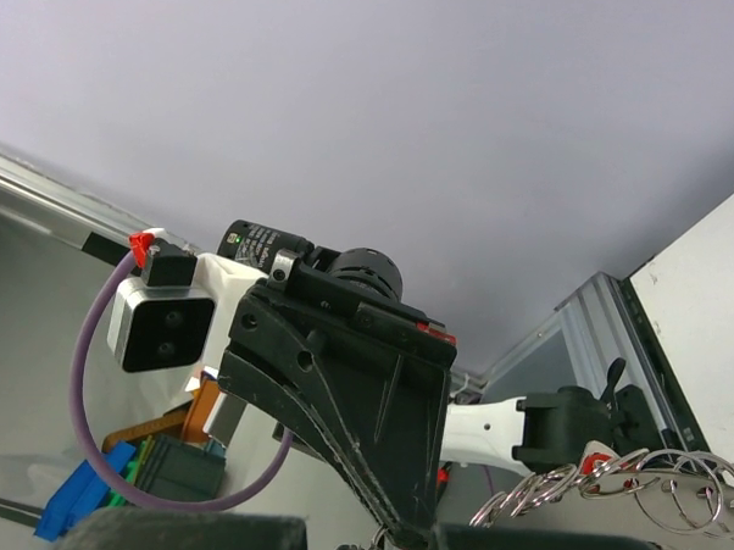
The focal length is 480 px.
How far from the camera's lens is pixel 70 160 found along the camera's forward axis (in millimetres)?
524

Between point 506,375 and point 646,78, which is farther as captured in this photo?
point 506,375

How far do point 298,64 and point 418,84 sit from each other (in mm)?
118

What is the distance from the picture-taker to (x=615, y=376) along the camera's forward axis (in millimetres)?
427

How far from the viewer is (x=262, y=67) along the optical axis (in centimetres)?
46.4

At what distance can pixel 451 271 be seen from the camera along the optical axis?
23.31 inches

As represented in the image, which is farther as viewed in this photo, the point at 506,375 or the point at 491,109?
the point at 506,375

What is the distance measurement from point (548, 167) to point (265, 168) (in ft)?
0.997

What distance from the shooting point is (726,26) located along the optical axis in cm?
40.9

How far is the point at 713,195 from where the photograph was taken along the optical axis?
1.684ft

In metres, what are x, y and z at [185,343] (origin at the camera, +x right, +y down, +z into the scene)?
(-0.087, 0.033, 0.229)

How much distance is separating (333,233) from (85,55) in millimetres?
305

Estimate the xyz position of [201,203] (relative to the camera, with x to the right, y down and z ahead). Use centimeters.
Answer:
(-19.3, -8.4, 56.0)

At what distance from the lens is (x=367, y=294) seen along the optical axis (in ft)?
0.648

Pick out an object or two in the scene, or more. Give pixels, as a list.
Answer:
- chain (626, 478)

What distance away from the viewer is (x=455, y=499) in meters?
0.608

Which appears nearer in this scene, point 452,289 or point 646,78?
point 646,78

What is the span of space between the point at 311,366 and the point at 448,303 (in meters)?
0.448
